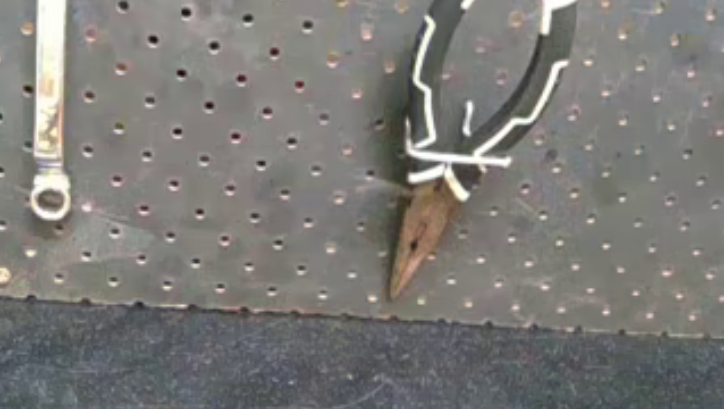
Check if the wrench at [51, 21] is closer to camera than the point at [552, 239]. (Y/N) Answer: Y.
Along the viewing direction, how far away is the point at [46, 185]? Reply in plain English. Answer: The range from the camera to the point at [46, 185] is 31.5 centimeters.
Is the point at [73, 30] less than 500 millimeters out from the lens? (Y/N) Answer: Y.
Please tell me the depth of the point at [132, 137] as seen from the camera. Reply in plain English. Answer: The point at [132, 137] is at a depth of 31.9 centimeters.
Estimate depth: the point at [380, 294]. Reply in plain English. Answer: From the lens, the point at [380, 294] is about 37.9 centimeters away.
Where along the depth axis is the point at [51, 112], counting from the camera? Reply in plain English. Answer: Looking through the camera, the point at [51, 112] is about 30.1 centimeters away.
